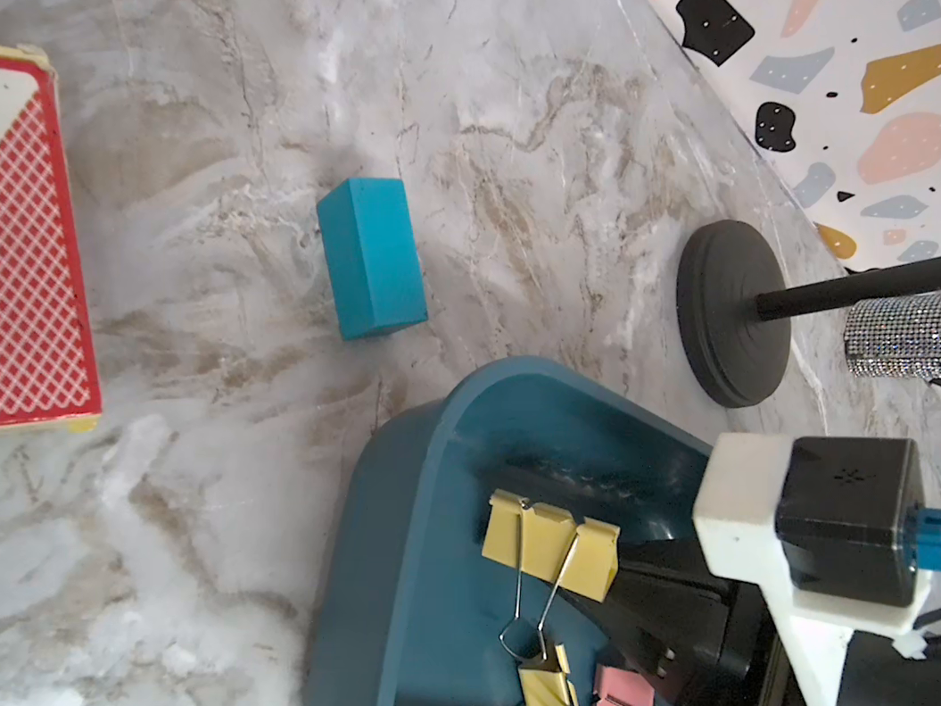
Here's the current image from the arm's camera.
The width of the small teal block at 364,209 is 3.4 centimeters.
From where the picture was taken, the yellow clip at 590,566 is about 22.9 centimeters away.
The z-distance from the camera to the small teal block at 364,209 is 21.4 centimeters.
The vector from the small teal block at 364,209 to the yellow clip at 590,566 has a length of 15.0 centimeters.
